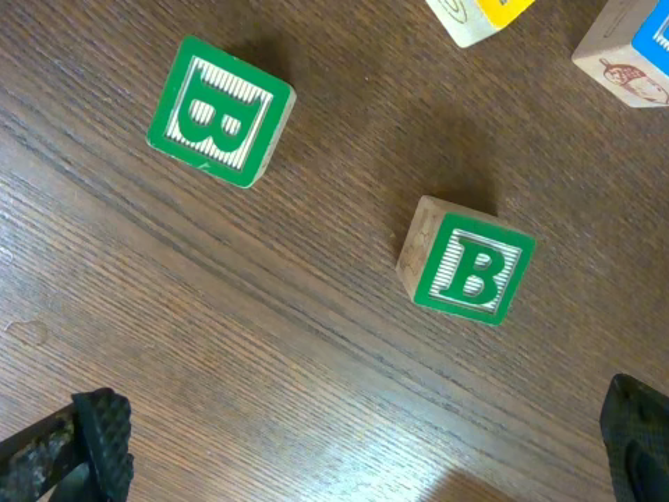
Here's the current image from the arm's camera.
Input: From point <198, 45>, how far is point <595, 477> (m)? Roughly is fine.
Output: 0.23m
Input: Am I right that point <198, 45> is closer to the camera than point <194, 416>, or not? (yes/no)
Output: yes
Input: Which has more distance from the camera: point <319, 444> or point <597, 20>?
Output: point <319, 444>
